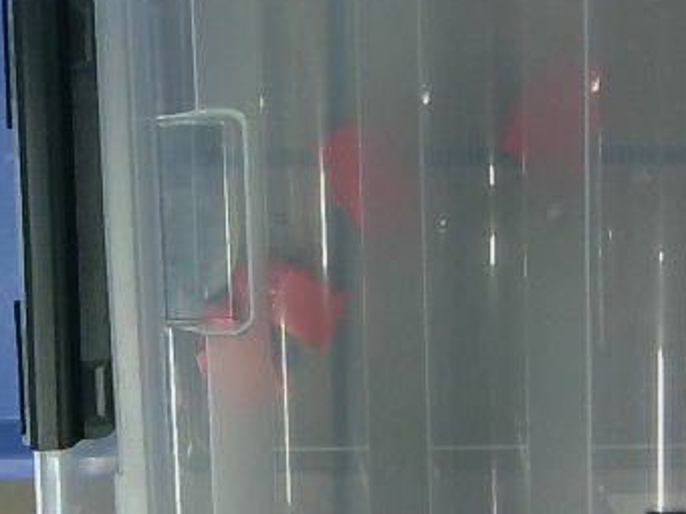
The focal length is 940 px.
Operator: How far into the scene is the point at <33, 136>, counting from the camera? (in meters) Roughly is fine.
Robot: 0.34 m
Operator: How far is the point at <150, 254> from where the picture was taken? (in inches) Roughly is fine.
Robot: 15 in
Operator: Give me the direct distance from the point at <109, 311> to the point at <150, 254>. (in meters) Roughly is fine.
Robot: 0.03 m
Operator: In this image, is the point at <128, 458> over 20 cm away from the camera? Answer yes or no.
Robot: yes
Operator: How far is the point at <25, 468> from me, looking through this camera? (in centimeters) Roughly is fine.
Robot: 51 cm
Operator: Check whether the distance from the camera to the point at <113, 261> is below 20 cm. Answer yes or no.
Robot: no
